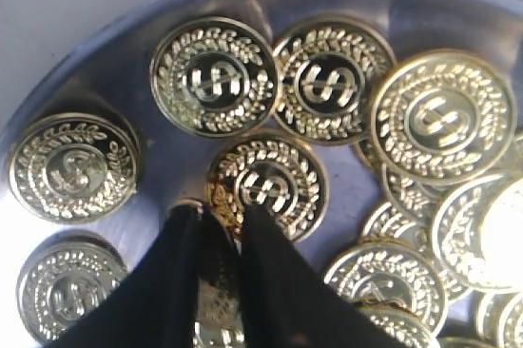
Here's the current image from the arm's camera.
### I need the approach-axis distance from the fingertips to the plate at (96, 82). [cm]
~1.2 centimeters

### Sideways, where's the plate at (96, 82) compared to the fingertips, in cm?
Left 3.1 centimeters

